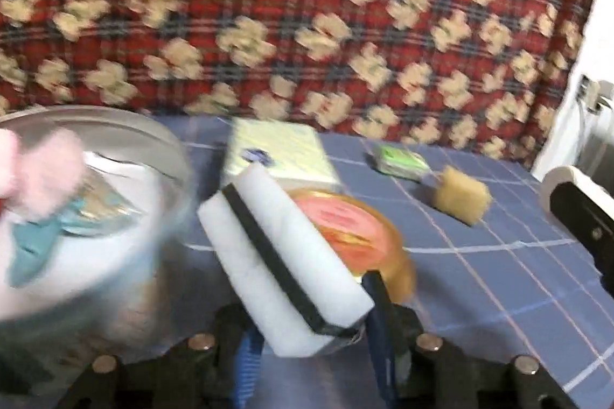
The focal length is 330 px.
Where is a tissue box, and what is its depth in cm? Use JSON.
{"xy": [290, 150], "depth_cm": 30.1}
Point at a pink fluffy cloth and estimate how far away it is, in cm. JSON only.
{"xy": [54, 167], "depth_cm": 16.8}
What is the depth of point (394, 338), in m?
0.08
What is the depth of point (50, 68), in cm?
33.0
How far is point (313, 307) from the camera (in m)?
0.08
